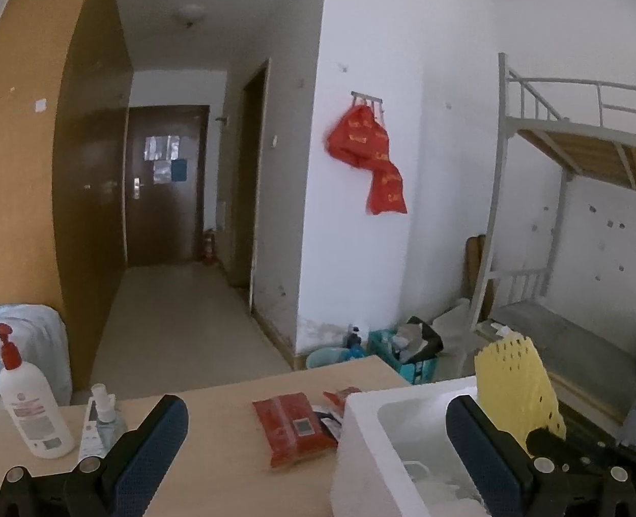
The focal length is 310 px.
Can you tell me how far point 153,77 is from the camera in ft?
9.941

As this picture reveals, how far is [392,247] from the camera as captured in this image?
187.5cm

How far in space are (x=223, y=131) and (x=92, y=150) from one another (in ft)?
6.097

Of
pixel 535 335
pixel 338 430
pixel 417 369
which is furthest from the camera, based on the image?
pixel 417 369

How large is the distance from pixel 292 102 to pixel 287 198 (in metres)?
0.580

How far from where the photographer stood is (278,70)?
1.863 m

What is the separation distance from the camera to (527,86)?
1215mm

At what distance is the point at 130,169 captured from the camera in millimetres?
3202

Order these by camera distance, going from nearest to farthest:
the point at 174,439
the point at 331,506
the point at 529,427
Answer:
the point at 174,439
the point at 529,427
the point at 331,506

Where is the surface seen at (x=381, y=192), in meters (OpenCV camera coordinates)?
(0.341, -0.364, 1.646)

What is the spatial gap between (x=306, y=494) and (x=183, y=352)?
5.896 feet

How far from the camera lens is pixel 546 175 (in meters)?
1.775

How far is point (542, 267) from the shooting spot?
1833 mm

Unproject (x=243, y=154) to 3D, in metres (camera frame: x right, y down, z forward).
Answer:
(-0.647, -0.937, 2.639)

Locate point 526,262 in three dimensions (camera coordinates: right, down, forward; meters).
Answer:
(1.545, -0.026, 1.959)

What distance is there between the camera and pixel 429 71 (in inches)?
65.94

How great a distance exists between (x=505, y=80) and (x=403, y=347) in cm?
160.4

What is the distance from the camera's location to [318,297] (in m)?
1.734

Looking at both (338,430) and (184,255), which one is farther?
(184,255)

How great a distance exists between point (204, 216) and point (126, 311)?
1774 millimetres

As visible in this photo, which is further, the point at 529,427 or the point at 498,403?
the point at 498,403

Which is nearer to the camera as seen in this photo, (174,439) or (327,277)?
(174,439)

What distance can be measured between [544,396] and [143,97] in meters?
4.244
